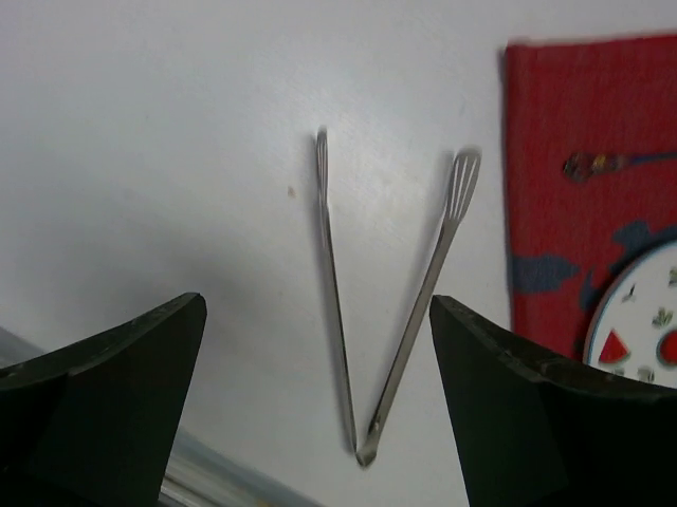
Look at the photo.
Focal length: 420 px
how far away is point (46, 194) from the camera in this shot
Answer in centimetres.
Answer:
28.8 cm
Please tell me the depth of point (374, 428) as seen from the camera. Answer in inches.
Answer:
14.2 in
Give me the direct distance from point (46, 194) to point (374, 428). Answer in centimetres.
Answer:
31.5 cm
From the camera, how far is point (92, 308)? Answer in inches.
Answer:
12.0 in
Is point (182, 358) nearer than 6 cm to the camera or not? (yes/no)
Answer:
No
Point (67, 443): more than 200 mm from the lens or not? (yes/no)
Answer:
No
